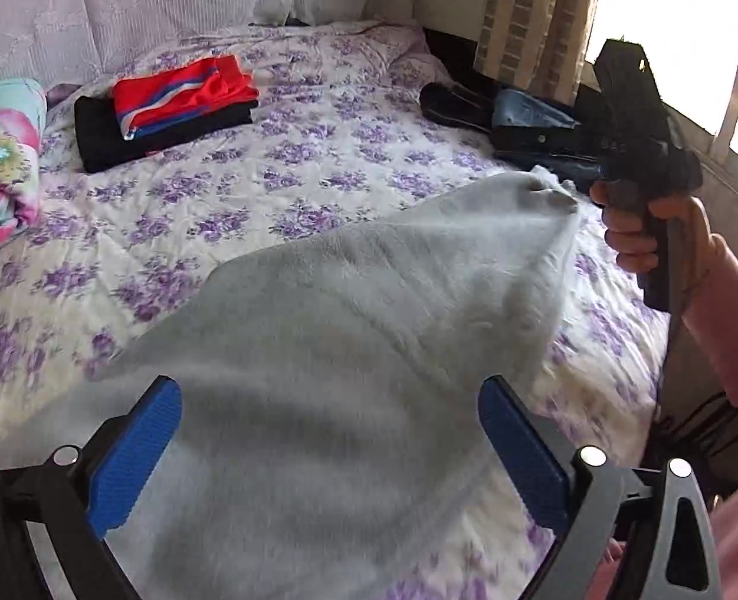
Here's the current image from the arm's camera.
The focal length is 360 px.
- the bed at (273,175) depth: 404 mm
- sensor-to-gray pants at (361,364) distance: 233 mm
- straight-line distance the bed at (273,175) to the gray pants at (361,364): 277 mm
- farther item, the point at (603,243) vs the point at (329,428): the point at (603,243)
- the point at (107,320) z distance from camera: 219 mm
